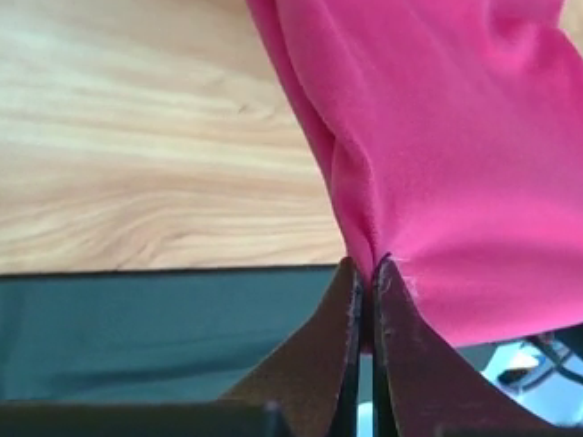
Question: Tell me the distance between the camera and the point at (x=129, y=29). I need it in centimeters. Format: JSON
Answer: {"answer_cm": 23.9}

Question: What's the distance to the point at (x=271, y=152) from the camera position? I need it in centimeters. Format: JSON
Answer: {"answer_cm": 31.0}

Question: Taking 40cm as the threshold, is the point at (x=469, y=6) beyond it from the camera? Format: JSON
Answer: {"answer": false}

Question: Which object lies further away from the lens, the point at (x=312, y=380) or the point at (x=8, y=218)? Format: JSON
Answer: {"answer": "point at (x=8, y=218)"}

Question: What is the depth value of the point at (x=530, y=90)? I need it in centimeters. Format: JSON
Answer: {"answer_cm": 28.3}

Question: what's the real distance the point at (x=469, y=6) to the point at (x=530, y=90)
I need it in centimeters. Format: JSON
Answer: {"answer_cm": 4.5}

